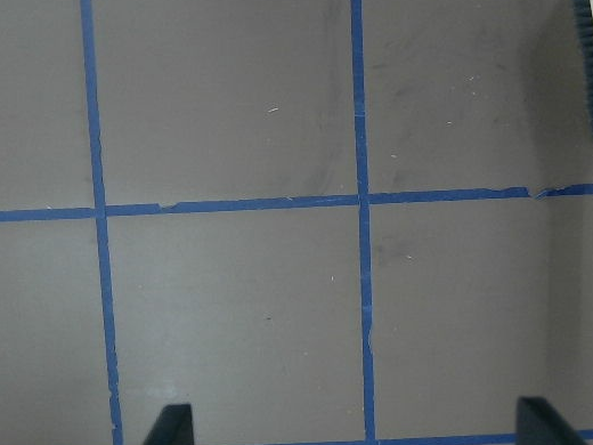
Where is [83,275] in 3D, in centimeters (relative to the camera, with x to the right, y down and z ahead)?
(-19.8, 4.9, 49.9)

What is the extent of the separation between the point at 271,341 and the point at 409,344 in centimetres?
13.0

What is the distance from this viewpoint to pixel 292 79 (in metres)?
0.476

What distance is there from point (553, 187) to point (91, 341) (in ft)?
1.489

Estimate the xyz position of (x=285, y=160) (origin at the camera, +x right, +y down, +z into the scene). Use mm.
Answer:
(-10, -57, 483)

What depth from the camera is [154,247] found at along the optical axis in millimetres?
494

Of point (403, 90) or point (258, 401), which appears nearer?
point (403, 90)

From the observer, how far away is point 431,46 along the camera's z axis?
0.470m

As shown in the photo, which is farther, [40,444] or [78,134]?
[40,444]

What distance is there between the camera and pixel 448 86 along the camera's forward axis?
473 millimetres

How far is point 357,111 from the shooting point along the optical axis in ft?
1.567

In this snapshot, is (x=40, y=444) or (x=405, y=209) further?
(x=40, y=444)

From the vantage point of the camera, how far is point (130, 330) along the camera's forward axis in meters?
0.503

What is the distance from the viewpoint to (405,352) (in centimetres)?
49.9

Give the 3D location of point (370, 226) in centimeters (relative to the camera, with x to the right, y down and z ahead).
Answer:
(6.8, 0.4, 48.8)

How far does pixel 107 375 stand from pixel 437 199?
35.2 cm

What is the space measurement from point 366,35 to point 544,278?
0.278 m

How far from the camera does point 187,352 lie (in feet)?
1.653

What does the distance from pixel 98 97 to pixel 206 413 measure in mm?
311

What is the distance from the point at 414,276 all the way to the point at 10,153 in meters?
0.387

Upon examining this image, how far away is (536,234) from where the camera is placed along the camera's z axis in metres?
0.485
